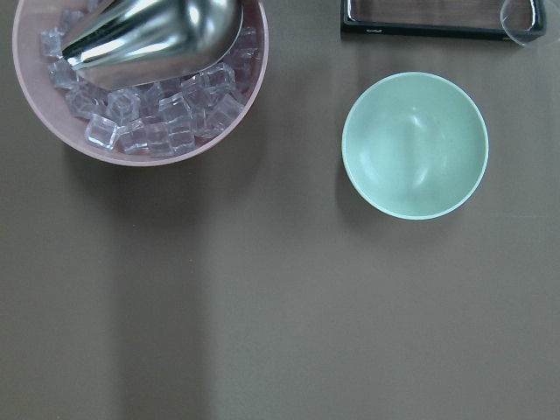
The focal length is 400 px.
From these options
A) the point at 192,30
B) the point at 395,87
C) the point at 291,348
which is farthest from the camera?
the point at 291,348

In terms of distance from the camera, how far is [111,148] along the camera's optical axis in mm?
351

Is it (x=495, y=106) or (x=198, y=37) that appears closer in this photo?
(x=198, y=37)

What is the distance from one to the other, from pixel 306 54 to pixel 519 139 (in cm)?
24.4

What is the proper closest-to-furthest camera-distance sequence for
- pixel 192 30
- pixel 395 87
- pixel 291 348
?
pixel 192 30 < pixel 395 87 < pixel 291 348

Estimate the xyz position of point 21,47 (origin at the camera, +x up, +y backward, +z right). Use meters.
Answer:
(0.128, -0.321, -0.207)

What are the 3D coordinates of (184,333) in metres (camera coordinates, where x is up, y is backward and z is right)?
(-0.125, -0.405, -0.097)

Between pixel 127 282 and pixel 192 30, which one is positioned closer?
pixel 192 30

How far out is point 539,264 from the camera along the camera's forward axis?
42.7cm

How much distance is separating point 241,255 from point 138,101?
175 millimetres

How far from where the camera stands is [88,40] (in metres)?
0.321

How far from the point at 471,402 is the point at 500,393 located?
0.032 m

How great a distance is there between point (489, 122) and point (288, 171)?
22.1cm

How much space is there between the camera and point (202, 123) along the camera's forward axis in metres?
0.358

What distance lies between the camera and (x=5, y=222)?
0.401 metres

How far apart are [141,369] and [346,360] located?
0.674ft

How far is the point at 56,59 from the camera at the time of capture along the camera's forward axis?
34.4 centimetres

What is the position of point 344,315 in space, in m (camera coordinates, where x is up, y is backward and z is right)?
(-0.109, -0.414, 0.065)

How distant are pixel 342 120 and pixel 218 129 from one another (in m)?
0.139

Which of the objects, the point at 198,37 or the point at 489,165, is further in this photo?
the point at 489,165

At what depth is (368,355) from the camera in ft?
1.358

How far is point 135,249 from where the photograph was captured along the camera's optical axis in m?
0.406

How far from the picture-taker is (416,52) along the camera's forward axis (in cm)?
43.0
